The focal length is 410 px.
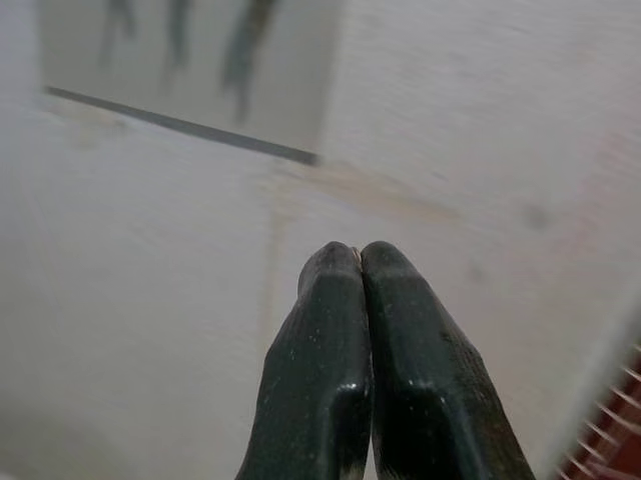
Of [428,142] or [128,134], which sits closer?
[428,142]

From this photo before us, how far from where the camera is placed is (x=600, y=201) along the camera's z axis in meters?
0.287

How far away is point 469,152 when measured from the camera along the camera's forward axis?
30.2cm

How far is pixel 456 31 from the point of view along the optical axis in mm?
276

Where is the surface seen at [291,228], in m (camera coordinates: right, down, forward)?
(-0.025, -0.009, 0.375)

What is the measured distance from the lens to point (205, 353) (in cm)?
47.8

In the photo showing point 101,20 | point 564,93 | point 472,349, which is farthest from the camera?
point 101,20

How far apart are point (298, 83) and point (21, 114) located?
31.5cm

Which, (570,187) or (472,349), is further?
(570,187)

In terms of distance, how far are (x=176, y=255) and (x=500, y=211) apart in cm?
31.8

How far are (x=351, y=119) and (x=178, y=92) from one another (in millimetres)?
156

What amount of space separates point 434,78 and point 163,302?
1.206 feet

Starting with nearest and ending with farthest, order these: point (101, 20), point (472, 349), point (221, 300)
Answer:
point (472, 349) < point (101, 20) < point (221, 300)

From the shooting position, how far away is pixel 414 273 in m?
0.079

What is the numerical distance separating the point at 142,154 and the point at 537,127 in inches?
13.54

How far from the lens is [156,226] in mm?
427

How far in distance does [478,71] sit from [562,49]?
51mm

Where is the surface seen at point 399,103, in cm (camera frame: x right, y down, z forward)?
(6.0, -10.2, 30.4)

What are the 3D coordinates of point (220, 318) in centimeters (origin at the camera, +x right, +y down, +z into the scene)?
(-10.8, 8.8, 44.8)

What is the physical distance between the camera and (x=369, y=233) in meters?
0.353

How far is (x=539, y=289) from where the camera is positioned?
1.066 feet

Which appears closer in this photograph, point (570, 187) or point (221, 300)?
point (570, 187)

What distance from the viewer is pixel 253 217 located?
38.3 centimetres
